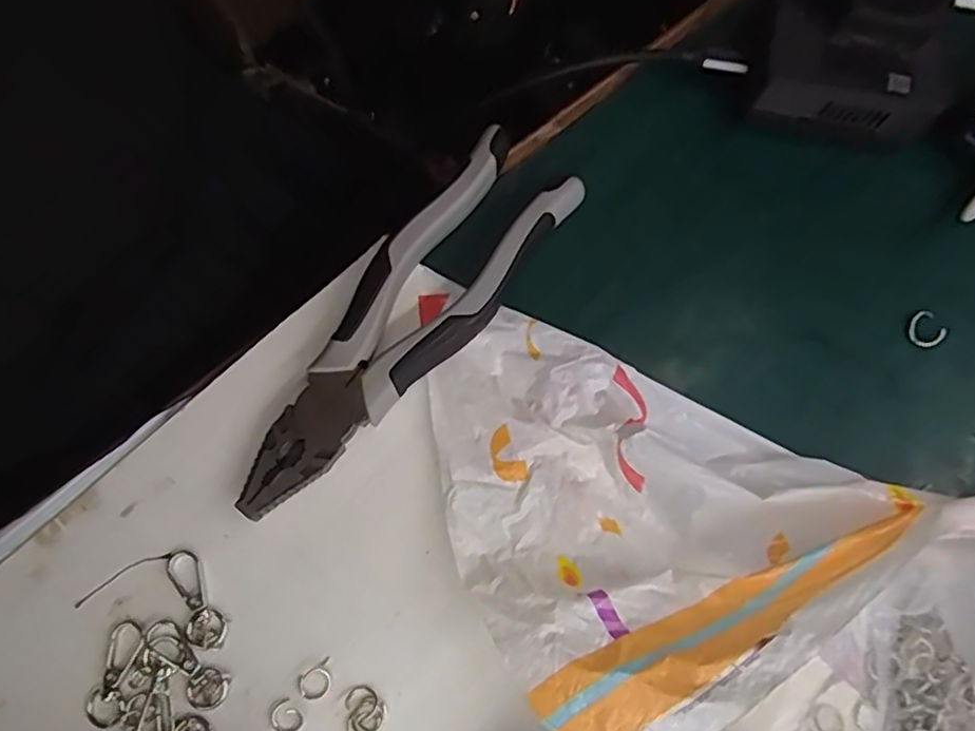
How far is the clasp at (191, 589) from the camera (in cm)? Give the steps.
Edge pixels: (182, 549), (212, 650)
Actual size across the view ≈ 4.2 cm
Apparent size = √((212 - 182)² + (650 - 549)²) = 105 px
Focal length ≈ 640 px
Depth = focal length × actual size / apparent size = 640 × 4.2 / 105 = 25.6 cm
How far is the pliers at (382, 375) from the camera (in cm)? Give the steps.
Edge pixels: (570, 177), (249, 520)
Actual size across the view ≈ 20.0 cm
Apparent size = √((570 - 249)² + (520 - 177)²) = 470 px
Depth = focal length × actual size / apparent size = 640 × 20.0 / 470 = 27.2 cm
